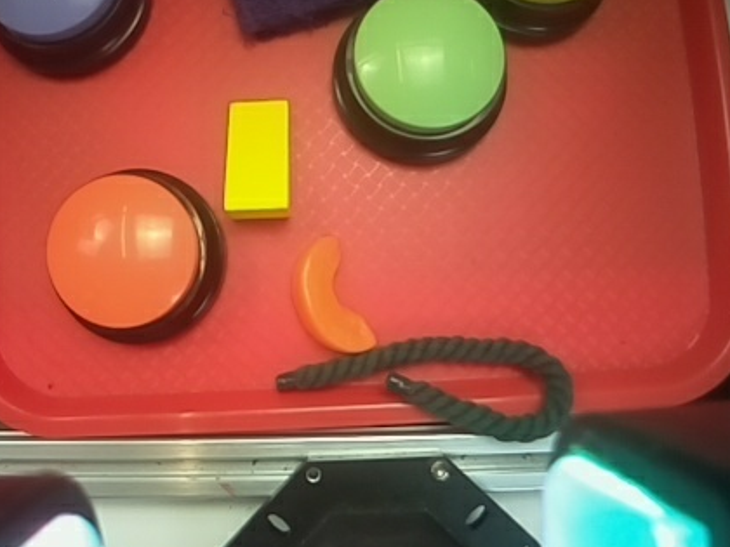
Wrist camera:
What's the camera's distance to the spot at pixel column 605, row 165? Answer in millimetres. Roughly 316 millimetres
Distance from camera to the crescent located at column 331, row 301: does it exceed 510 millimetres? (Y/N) N
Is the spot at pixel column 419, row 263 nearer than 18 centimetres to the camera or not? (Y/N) N
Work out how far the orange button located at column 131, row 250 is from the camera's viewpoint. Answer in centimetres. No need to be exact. Roughly 26 centimetres
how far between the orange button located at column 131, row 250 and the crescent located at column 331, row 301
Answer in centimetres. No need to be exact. Roughly 10 centimetres
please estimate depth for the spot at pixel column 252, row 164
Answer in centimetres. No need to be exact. Roughly 28 centimetres
